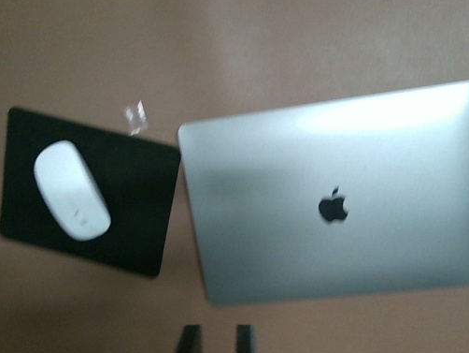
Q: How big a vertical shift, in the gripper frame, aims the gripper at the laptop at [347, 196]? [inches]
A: 2.2 up
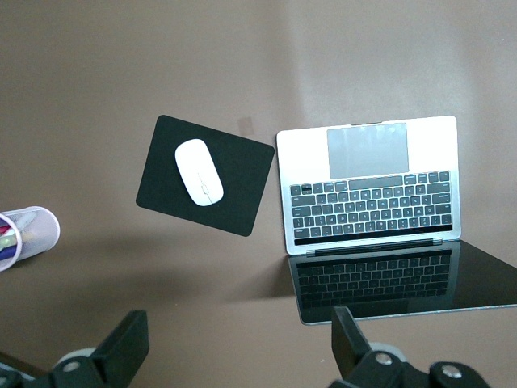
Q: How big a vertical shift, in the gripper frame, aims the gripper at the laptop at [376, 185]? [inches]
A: 2.0 up
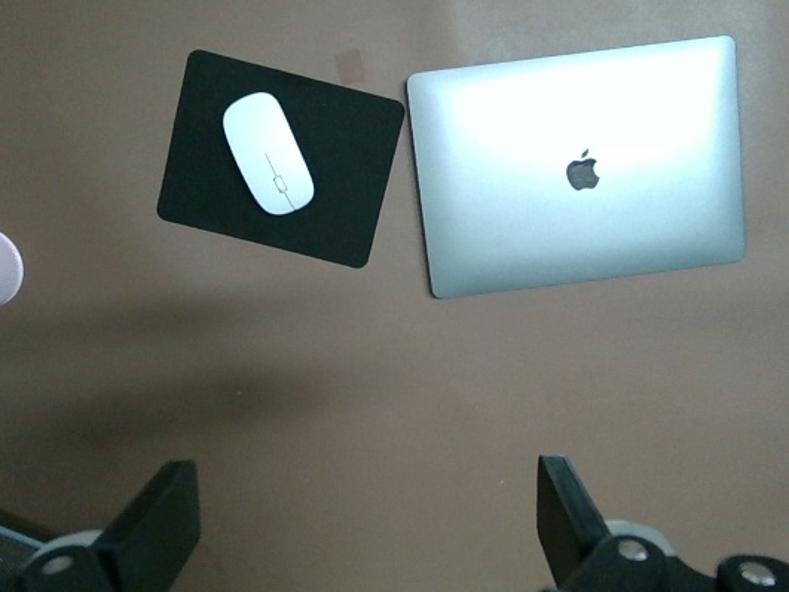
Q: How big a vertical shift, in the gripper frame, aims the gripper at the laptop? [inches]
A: 4.4 up
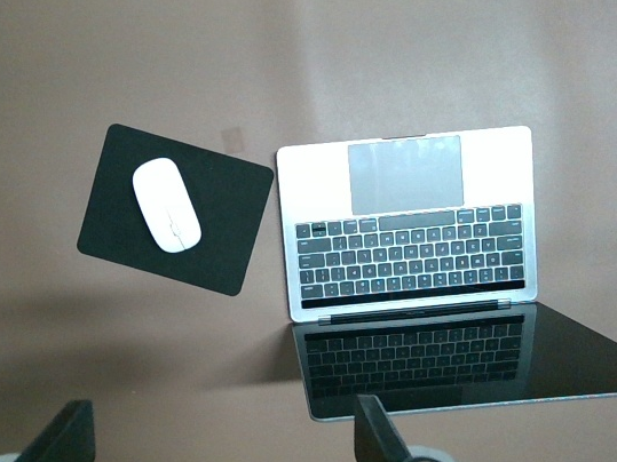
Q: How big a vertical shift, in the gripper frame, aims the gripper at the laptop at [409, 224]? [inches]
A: 1.9 up
